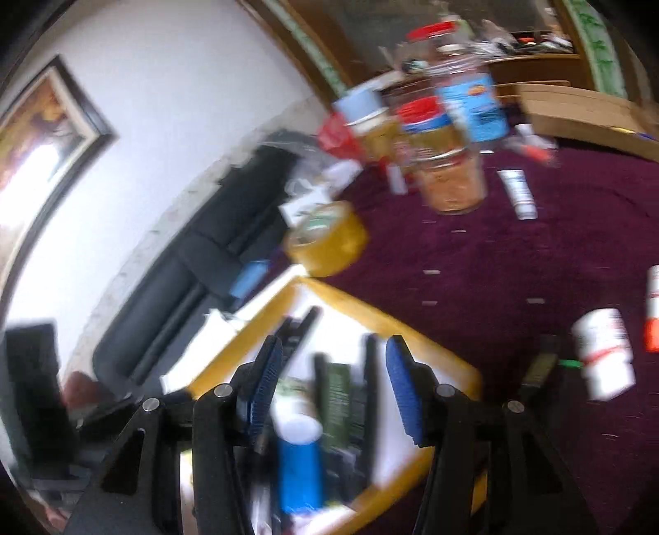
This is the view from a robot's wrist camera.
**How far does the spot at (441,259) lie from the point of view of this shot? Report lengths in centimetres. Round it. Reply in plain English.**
Somewhere near 25 centimetres.

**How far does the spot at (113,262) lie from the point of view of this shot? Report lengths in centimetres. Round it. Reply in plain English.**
Somewhere near 96 centimetres.

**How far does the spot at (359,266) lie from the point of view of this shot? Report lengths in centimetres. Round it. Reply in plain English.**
Somewhere near 32 centimetres.

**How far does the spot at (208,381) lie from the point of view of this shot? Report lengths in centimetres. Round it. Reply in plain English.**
Somewhere near 27 centimetres.

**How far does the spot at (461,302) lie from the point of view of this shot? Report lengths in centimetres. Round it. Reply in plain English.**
Somewhere near 20 centimetres.

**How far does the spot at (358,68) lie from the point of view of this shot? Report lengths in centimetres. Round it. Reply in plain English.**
Somewhere near 109 centimetres.

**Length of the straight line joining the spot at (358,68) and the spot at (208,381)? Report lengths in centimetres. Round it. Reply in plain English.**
About 161 centimetres.

